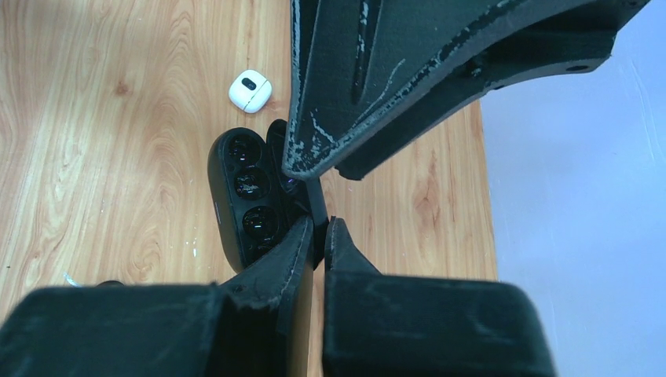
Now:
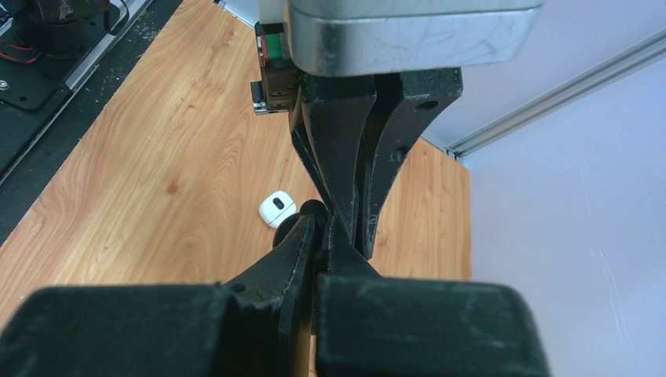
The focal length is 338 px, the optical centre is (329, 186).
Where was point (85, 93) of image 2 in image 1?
out of view
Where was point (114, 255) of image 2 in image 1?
[77, 172]
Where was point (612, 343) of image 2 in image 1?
[642, 163]
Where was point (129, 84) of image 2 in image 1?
out of view
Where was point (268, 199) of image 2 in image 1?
[236, 81]
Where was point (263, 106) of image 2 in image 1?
moved
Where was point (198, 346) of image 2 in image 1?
on the gripper
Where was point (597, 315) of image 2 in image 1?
[625, 138]
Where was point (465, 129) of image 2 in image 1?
out of view
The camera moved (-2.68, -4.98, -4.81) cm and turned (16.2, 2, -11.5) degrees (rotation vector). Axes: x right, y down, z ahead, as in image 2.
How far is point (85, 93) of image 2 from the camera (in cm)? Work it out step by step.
In image 1: out of view, so can't triangulate
Depth ~ 42.1 cm
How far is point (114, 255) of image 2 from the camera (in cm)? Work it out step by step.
In image 1: (77, 172)
Lens distortion: small
Without the rotation = (77, 172) rotated by (-16.2, -2, 11.5) degrees = (55, 215)
Disparity in x = 55 - 114 = -59 px
Pixels from centre = 55 - 329 = -274 px
Depth = (focal length * move right - pixels from centre * move ahead) / disparity = (338 * (-2.68) - (-274) * (-4.81)) / (-59) = (-905.84 - 1317.94) / (-59) = -2223.78 / (-59) = 37.7 cm
